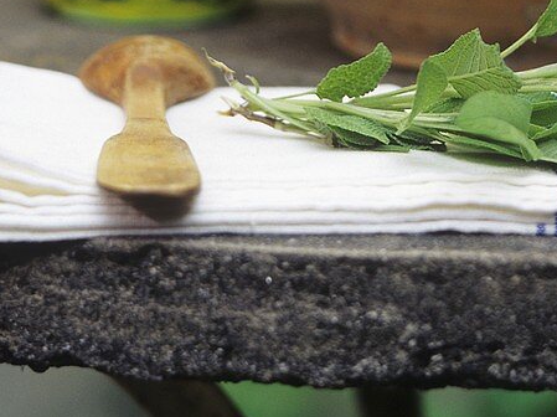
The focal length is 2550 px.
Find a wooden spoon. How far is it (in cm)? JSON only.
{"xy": [145, 113], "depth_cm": 84.2}
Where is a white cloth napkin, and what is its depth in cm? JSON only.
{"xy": [356, 186], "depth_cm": 78.6}
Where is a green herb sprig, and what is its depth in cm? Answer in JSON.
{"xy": [543, 93], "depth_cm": 80.3}
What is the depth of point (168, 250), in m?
0.77
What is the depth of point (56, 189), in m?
0.77
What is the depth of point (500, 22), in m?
0.97
